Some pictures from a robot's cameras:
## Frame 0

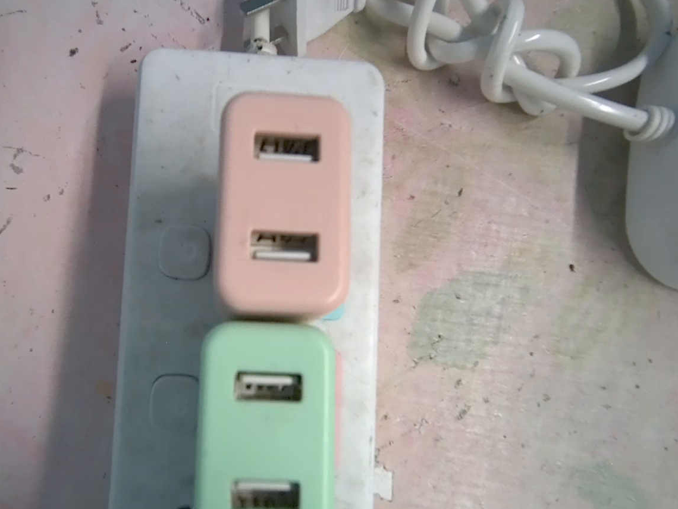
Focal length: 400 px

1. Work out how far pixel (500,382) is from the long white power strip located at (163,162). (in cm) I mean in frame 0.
14.1 centimeters
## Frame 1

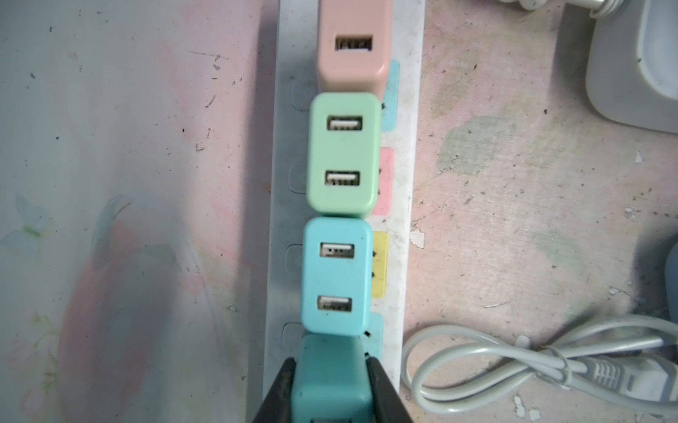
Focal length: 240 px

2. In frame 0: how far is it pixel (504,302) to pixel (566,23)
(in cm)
10.8 centimeters
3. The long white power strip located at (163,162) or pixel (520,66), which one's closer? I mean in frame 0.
the long white power strip located at (163,162)
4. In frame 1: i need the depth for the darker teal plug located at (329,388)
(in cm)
7.5 centimeters
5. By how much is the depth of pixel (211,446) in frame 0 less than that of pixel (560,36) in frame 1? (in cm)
8.2 centimeters
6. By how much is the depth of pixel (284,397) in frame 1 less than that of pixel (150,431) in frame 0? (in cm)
2.9 centimeters
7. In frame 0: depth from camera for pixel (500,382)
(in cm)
16.3 centimeters
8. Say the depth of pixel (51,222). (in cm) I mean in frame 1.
17.7 centimeters
